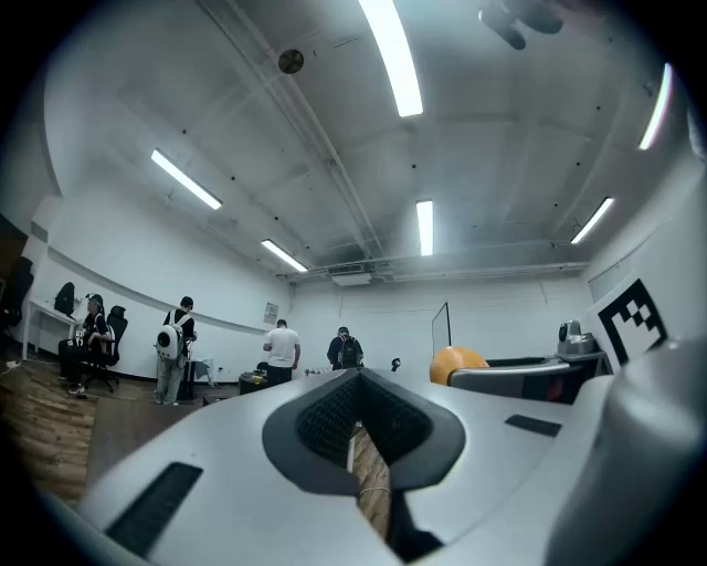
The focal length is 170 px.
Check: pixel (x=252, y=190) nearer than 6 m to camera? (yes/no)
Yes
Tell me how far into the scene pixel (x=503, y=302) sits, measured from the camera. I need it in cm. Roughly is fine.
339 cm
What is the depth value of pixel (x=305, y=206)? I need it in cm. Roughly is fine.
301 cm
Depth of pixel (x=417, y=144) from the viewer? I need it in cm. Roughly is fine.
194 cm
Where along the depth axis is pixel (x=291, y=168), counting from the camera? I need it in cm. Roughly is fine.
225 cm
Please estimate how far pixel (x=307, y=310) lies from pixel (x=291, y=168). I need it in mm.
4035 mm
